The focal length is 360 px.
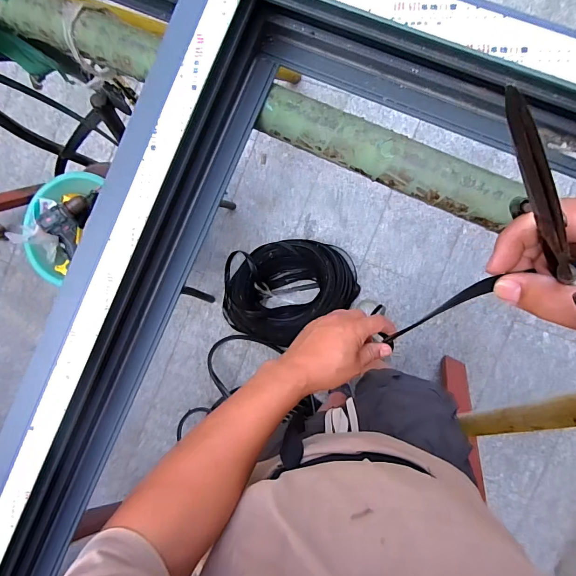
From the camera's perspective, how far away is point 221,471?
364mm

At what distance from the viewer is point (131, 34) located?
0.40 m

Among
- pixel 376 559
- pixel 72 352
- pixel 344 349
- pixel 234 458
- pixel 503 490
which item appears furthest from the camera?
pixel 503 490

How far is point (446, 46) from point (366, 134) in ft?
0.31

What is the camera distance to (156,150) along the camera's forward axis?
0.31 metres

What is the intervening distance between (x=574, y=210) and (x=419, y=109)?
19.5 cm

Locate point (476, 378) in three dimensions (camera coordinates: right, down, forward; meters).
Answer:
(0.700, 0.335, 1.351)

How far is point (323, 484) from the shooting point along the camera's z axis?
1.132ft

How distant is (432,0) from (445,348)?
127.7 cm

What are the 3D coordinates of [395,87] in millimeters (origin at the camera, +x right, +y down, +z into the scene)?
(105, -195, 353)

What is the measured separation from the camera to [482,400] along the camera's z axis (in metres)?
1.33

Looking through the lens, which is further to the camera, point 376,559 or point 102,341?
point 102,341

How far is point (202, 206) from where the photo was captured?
38.1cm

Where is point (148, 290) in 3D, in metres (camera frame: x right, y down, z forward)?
(-0.143, 0.002, 0.372)

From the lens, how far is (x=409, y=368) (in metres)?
1.38

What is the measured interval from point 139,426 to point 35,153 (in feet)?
4.30

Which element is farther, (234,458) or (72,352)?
(234,458)

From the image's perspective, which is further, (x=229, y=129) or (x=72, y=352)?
(x=229, y=129)

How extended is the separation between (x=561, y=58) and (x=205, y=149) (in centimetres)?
29.4

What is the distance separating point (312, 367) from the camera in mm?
439

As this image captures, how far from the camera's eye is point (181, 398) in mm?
1531

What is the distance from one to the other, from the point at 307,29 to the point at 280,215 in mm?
1150

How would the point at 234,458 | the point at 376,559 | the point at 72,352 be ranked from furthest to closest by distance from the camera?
the point at 234,458
the point at 72,352
the point at 376,559
